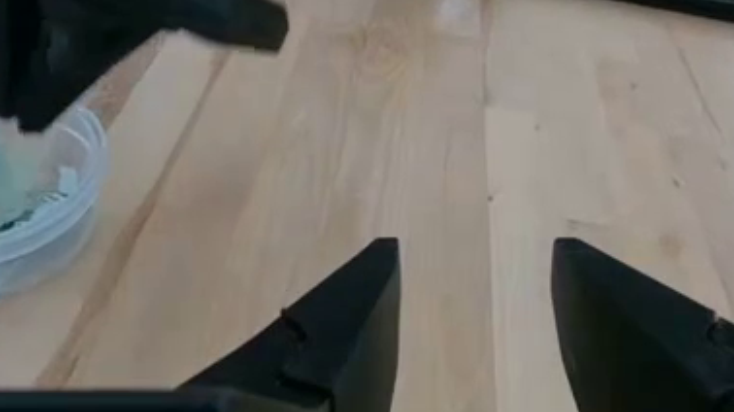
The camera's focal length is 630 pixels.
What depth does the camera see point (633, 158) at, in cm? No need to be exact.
Approximately 43 centimeters.
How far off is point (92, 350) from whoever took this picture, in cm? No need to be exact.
Approximately 29 centimeters.
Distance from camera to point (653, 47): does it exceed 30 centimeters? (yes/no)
Yes.
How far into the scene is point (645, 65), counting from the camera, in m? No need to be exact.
Approximately 0.51 meters.
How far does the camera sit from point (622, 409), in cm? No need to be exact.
Approximately 8 centimeters.
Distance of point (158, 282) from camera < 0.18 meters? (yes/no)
No.
